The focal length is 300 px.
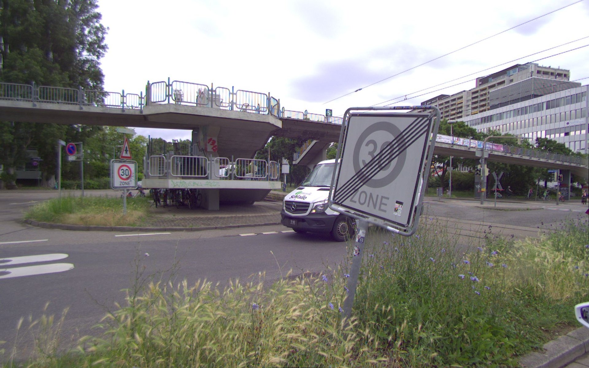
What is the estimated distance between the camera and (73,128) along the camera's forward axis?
4321 cm

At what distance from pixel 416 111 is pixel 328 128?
77.2 ft

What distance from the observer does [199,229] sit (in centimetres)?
946

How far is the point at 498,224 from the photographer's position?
11.9 m

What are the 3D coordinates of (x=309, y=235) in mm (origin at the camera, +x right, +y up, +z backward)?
(379, -1353, -8590)

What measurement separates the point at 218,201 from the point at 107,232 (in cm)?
937

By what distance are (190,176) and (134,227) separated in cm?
525

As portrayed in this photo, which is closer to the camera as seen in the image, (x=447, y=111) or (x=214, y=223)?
(x=447, y=111)

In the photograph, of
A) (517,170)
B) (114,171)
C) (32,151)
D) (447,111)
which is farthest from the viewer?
(517,170)

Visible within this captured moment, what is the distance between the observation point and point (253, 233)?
29.0 ft

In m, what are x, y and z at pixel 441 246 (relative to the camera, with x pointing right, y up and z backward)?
(3.47, -1.37, -7.21)

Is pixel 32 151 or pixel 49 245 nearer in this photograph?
pixel 49 245

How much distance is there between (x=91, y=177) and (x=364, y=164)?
48.3 metres

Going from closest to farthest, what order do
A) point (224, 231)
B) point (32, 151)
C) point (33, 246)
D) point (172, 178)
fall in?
point (33, 246), point (224, 231), point (172, 178), point (32, 151)

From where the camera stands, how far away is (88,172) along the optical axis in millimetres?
45121

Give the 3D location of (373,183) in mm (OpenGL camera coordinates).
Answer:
(616, 21, -2429)

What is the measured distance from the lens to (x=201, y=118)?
13349 millimetres

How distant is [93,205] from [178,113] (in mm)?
4604

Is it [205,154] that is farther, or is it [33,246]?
[205,154]

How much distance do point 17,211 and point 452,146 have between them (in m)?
35.9

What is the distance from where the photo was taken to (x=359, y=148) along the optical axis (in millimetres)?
2565

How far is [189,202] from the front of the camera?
1488 centimetres

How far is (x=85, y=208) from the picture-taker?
1087 cm
